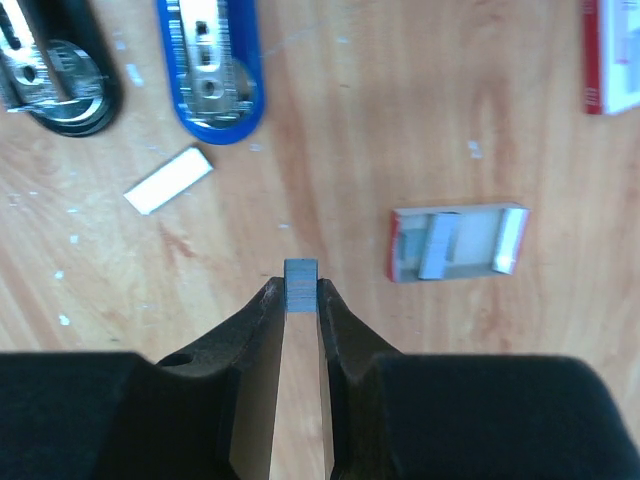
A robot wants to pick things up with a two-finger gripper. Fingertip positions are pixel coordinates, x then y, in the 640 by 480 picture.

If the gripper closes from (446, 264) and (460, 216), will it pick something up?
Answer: No

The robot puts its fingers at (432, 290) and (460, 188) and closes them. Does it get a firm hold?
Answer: Yes

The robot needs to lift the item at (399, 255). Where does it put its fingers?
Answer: [[443, 289], [463, 185]]

